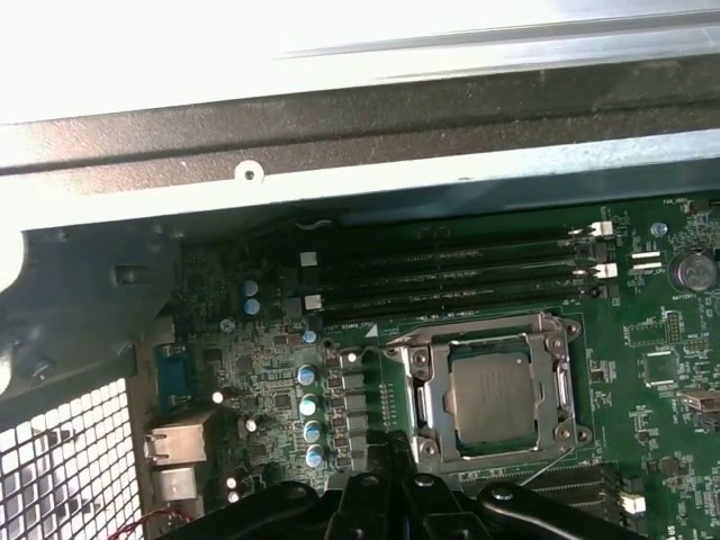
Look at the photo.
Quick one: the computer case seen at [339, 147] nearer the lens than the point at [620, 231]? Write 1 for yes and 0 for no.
1
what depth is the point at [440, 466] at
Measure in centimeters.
22.4 cm
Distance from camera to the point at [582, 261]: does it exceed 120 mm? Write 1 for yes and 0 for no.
1
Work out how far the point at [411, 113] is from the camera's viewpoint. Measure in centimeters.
7.7 cm
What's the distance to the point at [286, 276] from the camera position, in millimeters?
226 mm
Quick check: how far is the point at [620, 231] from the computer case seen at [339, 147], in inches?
8.2 in
